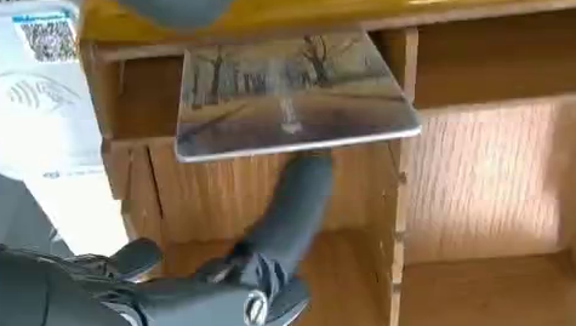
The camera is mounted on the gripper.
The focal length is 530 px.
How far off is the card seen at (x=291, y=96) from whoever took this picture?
12.9 cm

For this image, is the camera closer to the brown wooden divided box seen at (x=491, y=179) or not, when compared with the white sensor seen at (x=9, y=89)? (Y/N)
N

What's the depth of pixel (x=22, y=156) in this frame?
24.7 cm

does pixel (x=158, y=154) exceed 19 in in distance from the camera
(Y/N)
N

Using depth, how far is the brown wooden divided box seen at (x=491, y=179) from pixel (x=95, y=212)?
25.1 cm

